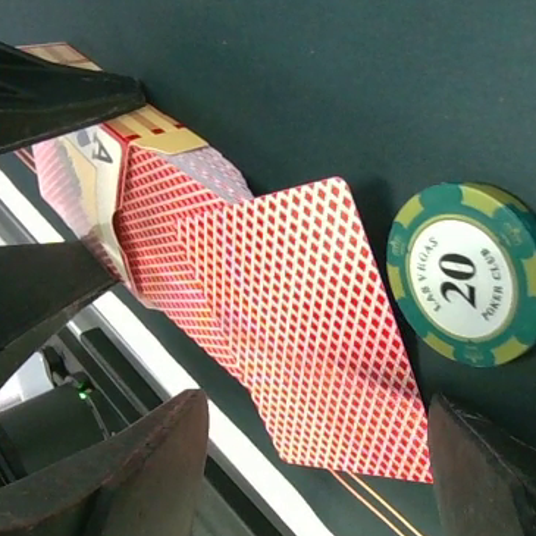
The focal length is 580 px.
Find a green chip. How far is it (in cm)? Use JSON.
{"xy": [475, 282], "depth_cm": 11.9}
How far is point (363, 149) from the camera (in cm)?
13.7
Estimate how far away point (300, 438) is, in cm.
19.0
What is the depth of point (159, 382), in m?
0.31
